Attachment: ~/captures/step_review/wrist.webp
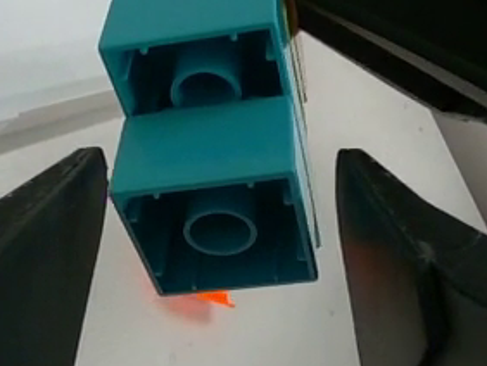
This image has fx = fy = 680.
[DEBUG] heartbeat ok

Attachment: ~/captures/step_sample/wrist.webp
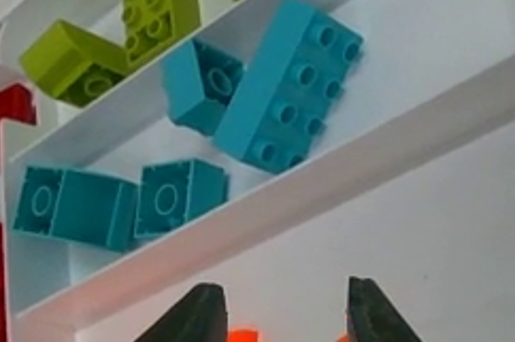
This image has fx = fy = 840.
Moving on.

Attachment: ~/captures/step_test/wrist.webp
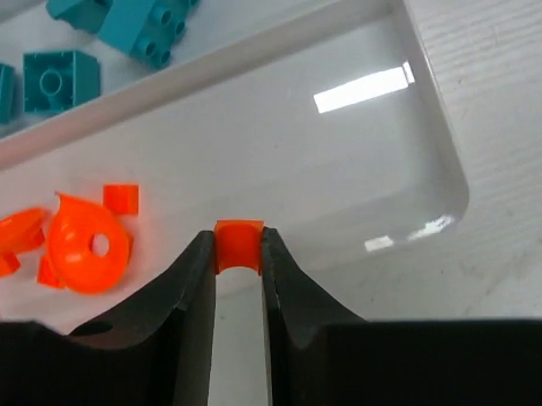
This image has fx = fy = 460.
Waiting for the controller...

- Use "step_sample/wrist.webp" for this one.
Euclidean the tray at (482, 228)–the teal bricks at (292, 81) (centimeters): 8.8
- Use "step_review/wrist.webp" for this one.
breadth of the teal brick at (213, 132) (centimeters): 3.3
